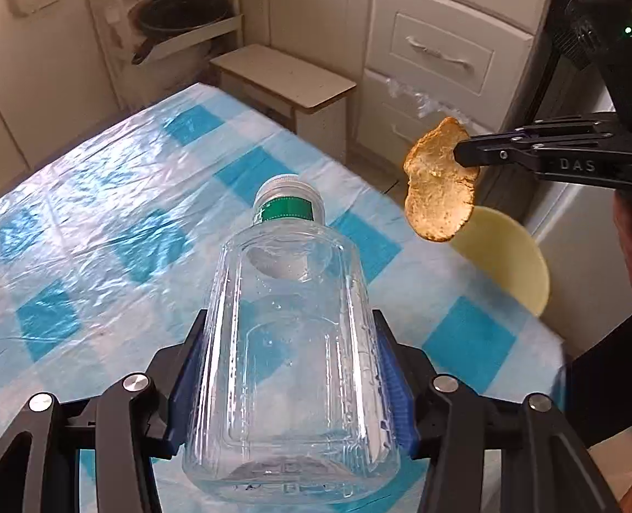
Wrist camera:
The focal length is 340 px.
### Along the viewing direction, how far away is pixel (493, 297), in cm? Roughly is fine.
23 cm.

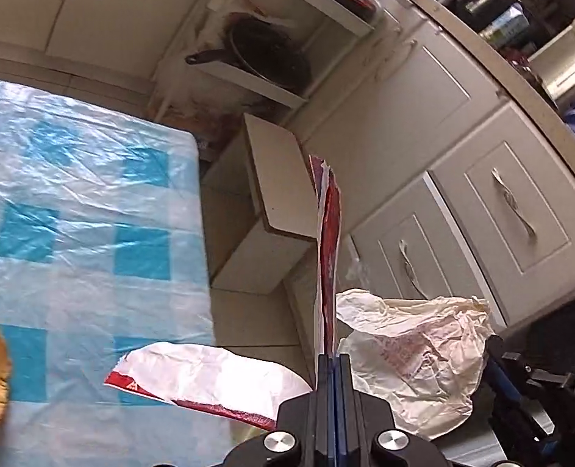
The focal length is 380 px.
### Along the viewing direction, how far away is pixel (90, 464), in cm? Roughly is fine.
19 cm.

